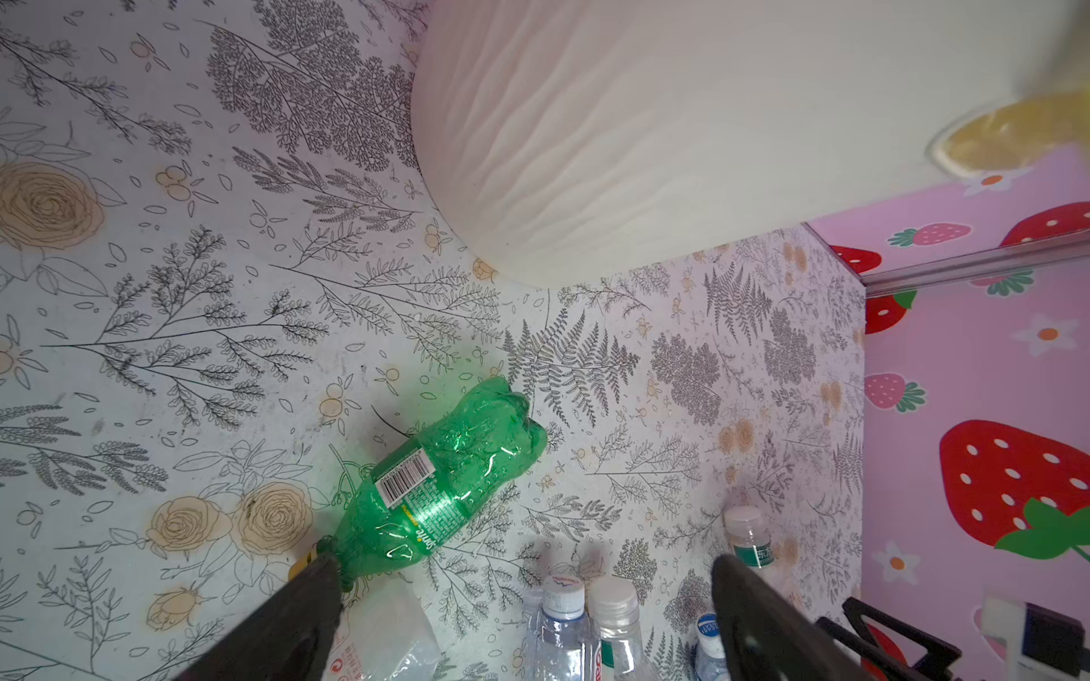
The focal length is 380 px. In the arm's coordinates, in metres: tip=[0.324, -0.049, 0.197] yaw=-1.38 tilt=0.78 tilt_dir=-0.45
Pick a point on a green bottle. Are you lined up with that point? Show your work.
Green bottle: at (433, 483)
Where the gripper would land if lowered vertically: (396, 487)
Gap right in the image ≈ 0.018 m
Gap up in the image ≈ 0.002 m
Image right, in the arm's axes = (cos(yaw), sin(yaw)) = (cos(-1.38), sin(-1.38)) = (0.190, -0.982)
Image up, in the arm's axes = (-sin(yaw), cos(yaw)) = (0.982, 0.190)
Move = gap right × image right + gap up × image up = 0.018 × (0.190, -0.982) + 0.002 × (0.982, 0.190) = (0.005, -0.017) m
Goal = tip + move = (0.324, -0.049) + (0.005, -0.017) = (0.329, -0.066) m
Length of the move = √(0.005² + (-0.017)²) = 0.018 m
Lined up (within 0.02 m)? 0.018 < 0.02, so yes
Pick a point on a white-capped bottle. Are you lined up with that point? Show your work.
White-capped bottle: at (611, 594)
Where the gripper would land if lowered vertically: (396, 487)
Gap right in the image ≈ 0.178 m
Gap up in the image ≈ -0.097 m
Image right, in the arm's axes = (cos(yaw), sin(yaw)) = (cos(-1.38), sin(-1.38)) = (0.190, -0.982)
Image up, in the arm's axes = (-sin(yaw), cos(yaw)) = (0.982, 0.190)
Move = gap right × image right + gap up × image up = 0.178 × (0.190, -0.982) + (-0.097) × (0.982, 0.190) = (-0.061, -0.193) m
Goal = tip + move = (0.324, -0.049) + (-0.061, -0.193) = (0.263, -0.242) m
Length of the move = √((-0.061)² + (-0.193)²) = 0.202 m
Lined up (within 0.02 m)? 0.202 ≥ 0.02, so no
